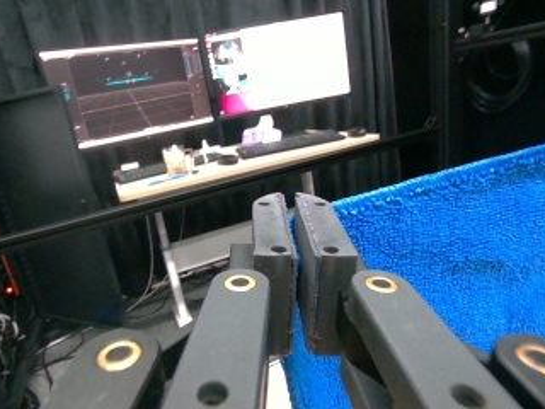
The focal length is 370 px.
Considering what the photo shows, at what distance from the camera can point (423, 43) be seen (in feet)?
4.357

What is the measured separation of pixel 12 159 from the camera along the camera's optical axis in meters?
1.432

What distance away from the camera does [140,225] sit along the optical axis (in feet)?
6.184

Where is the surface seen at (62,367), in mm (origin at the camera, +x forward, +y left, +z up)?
(1499, 887, -686)

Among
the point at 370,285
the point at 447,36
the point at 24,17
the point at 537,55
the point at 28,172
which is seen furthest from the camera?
the point at 24,17

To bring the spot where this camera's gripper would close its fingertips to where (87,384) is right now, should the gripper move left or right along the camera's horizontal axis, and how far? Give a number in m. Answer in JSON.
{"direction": "left", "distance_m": 0.029}

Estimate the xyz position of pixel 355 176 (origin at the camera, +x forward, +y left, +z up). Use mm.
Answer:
(2493, -543, 187)

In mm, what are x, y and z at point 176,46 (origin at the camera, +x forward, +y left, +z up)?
(1473, 391, 638)

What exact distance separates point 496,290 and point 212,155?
1.321 m

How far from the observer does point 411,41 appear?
4.280 ft

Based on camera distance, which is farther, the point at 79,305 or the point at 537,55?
the point at 79,305

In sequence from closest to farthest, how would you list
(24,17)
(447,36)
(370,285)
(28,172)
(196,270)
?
(370,285) < (447,36) < (28,172) < (24,17) < (196,270)

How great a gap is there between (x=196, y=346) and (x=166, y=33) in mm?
2025

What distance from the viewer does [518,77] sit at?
1.252 metres

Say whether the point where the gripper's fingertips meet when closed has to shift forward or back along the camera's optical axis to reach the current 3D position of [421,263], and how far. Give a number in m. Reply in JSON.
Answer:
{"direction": "forward", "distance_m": 0.051}

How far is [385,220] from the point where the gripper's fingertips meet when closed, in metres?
0.060

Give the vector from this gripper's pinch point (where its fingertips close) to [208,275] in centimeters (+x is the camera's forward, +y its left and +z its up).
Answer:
(197.0, 36.9, -39.4)

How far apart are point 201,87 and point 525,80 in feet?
3.840

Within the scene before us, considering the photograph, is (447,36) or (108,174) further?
(108,174)

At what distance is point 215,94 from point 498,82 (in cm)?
106.1

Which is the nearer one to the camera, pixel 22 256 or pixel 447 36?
pixel 447 36

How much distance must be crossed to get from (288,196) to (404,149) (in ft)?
3.072

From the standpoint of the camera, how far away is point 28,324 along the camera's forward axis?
1597mm

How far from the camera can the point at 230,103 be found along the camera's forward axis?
1.607m

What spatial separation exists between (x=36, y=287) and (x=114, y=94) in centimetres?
99.1

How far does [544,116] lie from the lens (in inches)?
48.98

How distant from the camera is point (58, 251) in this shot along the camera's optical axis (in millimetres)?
1488
